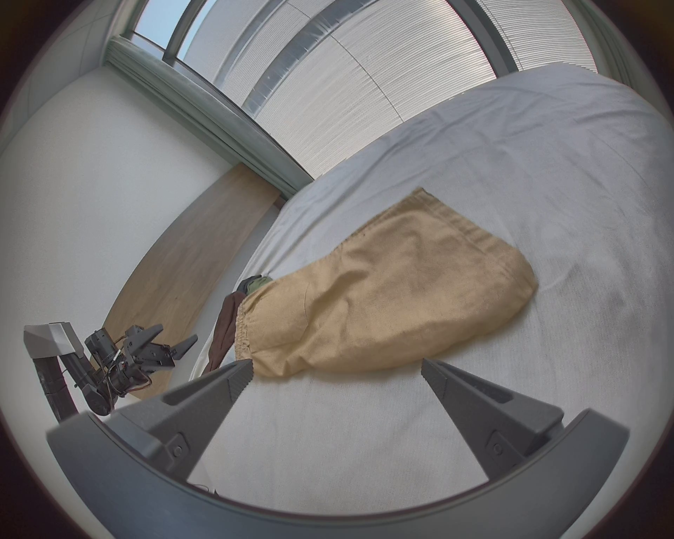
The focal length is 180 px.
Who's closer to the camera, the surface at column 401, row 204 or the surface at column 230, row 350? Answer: The surface at column 401, row 204
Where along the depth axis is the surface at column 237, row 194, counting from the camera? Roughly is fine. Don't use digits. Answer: One thousand fifty-two millimetres
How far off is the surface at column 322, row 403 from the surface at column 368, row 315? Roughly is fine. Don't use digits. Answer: One hundred thirty millimetres
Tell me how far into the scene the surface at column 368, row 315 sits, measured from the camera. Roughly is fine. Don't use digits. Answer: Two hundred six millimetres
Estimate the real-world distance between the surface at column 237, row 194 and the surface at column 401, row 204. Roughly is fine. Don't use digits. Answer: One thousand one hundred thirty-five millimetres
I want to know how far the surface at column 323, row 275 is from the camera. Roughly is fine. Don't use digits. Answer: Three hundred sixteen millimetres
